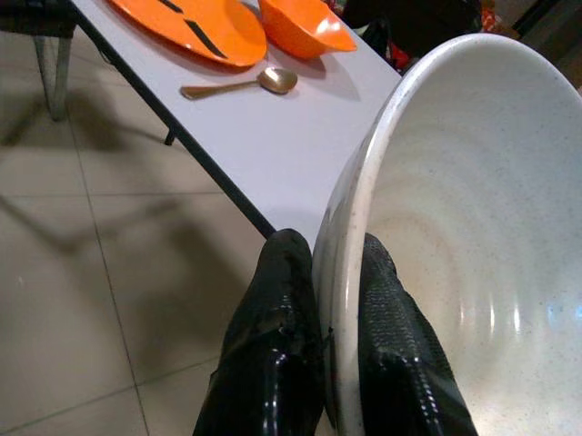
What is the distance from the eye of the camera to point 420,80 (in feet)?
0.244

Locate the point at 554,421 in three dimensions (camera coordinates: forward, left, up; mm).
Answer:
(139, -99, -78)

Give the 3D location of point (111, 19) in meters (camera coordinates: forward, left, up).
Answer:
(0.341, 0.170, 0.184)

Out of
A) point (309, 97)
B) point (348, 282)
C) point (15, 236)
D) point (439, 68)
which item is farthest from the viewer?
point (15, 236)

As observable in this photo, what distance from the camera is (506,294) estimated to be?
156 millimetres

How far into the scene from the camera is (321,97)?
499 millimetres

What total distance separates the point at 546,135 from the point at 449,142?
35 millimetres

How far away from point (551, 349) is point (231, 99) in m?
0.330

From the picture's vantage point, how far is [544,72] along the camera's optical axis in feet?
0.384

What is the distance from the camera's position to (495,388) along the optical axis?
0.479 feet

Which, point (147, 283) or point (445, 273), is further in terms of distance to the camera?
point (147, 283)

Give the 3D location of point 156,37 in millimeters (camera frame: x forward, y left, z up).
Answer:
(364, 136, 178)

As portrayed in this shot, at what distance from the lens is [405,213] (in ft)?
0.466

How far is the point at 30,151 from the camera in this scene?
0.963 meters

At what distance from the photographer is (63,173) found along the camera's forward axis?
969mm

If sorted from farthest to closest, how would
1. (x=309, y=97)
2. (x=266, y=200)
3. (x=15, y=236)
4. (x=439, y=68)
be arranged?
(x=15, y=236) → (x=309, y=97) → (x=266, y=200) → (x=439, y=68)

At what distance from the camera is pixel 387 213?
13.8 centimetres

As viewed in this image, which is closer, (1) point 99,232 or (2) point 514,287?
(2) point 514,287

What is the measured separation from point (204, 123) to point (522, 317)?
0.906 ft

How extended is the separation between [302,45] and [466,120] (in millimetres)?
421

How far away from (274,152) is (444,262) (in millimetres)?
232

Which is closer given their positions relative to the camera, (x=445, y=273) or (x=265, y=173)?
(x=445, y=273)

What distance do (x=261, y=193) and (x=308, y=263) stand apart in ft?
0.754
